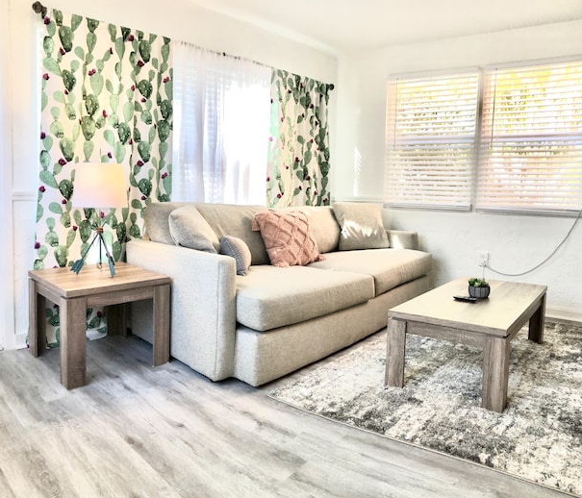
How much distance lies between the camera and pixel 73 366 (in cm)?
237

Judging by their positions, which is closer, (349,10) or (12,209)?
(12,209)

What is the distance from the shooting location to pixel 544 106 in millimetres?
3934

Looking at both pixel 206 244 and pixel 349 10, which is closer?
pixel 206 244

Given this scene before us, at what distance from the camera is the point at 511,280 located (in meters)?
4.19

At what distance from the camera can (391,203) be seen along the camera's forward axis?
4.75 meters

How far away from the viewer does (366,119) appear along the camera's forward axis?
15.8 ft

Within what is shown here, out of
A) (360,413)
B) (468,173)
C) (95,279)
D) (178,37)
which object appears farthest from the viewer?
(468,173)

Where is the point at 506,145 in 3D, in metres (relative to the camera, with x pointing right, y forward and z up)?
(1.86, 4.13, 0.89)

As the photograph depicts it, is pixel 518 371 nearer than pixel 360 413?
No

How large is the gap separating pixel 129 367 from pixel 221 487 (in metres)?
1.24

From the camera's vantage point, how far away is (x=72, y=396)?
2301mm

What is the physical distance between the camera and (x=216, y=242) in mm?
2909

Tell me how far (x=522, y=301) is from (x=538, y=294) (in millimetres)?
275

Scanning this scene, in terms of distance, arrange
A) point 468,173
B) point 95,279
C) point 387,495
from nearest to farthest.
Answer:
point 387,495 < point 95,279 < point 468,173

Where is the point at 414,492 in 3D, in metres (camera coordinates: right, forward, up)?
(0.42, 1.64, -0.83)

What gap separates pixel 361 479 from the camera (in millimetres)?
1712

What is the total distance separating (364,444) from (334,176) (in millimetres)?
3502

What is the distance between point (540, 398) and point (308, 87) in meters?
3.38

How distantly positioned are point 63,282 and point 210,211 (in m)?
1.10

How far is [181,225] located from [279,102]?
196 centimetres

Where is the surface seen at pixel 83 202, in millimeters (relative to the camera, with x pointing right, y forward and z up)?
(-1131, 2608, 254)

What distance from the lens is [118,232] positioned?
3179mm
